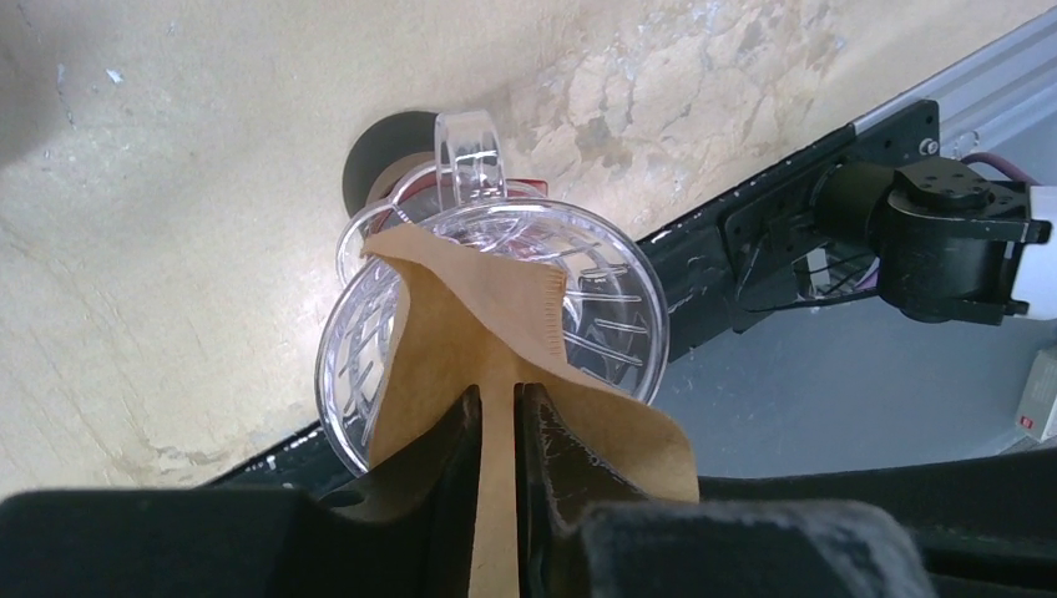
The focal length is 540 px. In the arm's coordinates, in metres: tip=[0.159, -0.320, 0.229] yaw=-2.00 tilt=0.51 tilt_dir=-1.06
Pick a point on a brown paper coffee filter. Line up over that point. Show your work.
Brown paper coffee filter: at (479, 308)
Where the gripper would land: (415, 207)
Offset right in the picture ≈ -0.009 m, ignoring height (the point only appears right of the landing spot because of the viewpoint)
Offset up in the picture ≈ 0.032 m, ignoring height (the point only appears below the landing spot because of the viewpoint)
Picture right, in the arm's axes = (cos(yaw), sin(yaw)) = (cos(-2.00), sin(-2.00)) = (-0.416, -0.909)
Picture up, in the arm's axes = (-sin(yaw), cos(yaw)) = (0.909, -0.416)
Move = offset right · picture right + offset up · picture up = -0.009 · (-0.416, -0.909) + 0.032 · (0.909, -0.416) = (0.033, -0.005) m
Goal = tip + move = (0.159, -0.320) + (0.033, -0.005) = (0.192, -0.325) m
Length of the move = √(0.033² + (-0.005)²) = 0.033 m
Lined up to begin with (within 0.02 m)? 0.033 ≥ 0.02, so no
